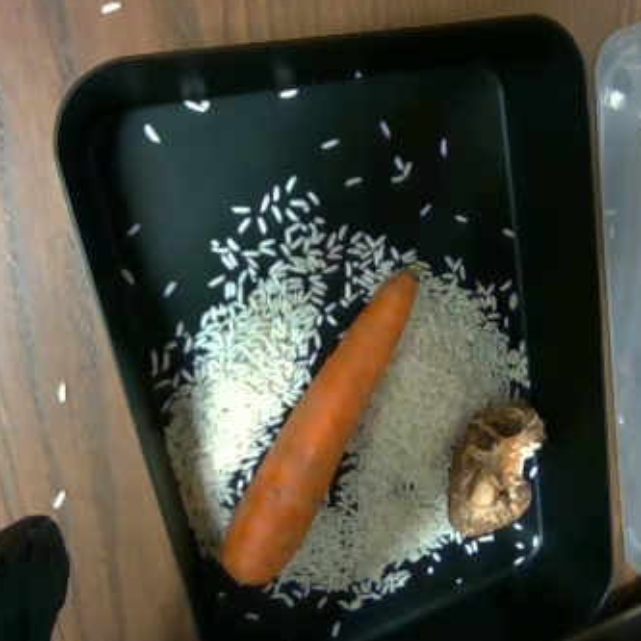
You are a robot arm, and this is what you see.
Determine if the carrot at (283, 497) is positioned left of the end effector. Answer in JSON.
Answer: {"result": true}
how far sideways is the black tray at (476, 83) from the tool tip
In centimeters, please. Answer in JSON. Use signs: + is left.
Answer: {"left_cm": -5}
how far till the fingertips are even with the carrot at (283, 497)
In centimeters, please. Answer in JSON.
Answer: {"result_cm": 11}
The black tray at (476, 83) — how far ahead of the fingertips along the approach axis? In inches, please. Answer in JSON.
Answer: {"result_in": 8}
